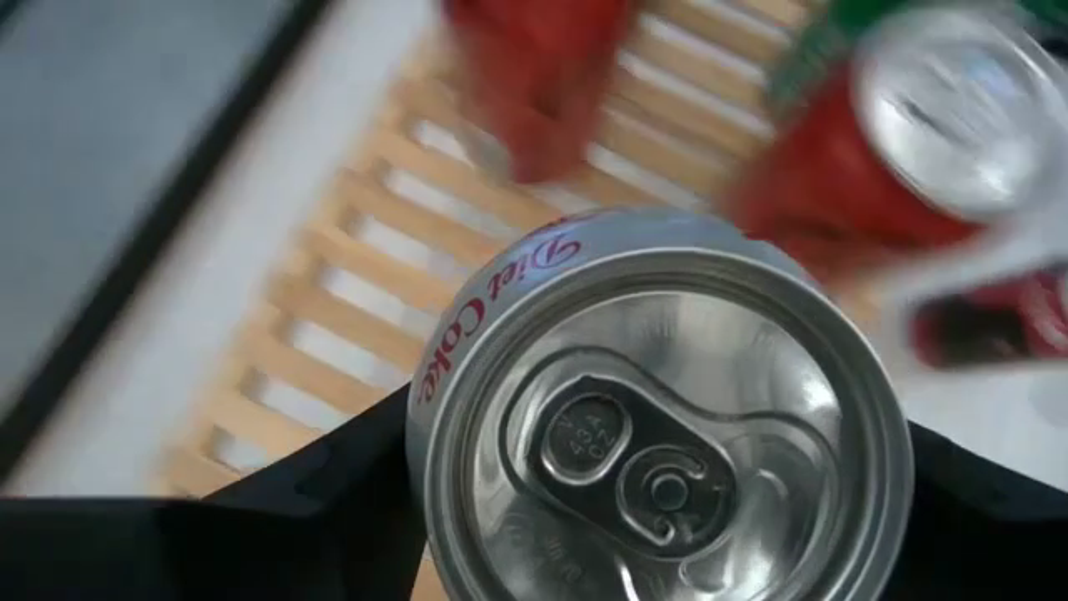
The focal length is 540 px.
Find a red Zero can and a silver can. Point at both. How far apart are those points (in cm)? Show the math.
Red Zero can: at (918, 152), depth ≈ 12.8 cm
Silver can: at (661, 451), depth ≈ 7.2 cm
Gap in the image plane ≈ 9.3 cm
Depth gap = 12.8 − 7.2 = 5.6 cm
Straight-line distance = √(gap in the image plane² + depth gap²) = √(9.3² + 5.6²) = 10.9 cm
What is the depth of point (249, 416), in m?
0.22
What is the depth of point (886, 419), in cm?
6.8
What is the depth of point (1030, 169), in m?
0.13
